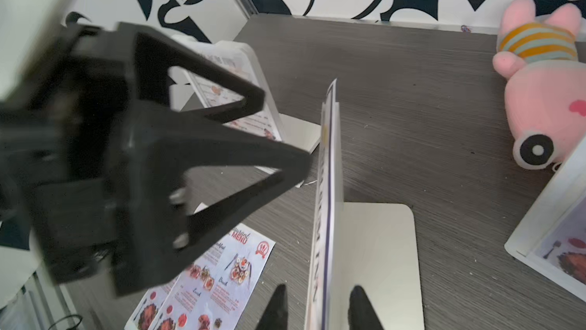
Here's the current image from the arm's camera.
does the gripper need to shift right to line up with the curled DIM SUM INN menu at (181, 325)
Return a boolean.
False

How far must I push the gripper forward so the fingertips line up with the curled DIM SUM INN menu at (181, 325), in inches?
6.6 in

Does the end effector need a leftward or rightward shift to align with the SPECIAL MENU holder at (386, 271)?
Right

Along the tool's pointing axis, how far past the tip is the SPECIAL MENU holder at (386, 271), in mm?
157 mm

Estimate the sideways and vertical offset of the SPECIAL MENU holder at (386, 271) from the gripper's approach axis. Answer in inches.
Right 2.7 in, down 6.9 in

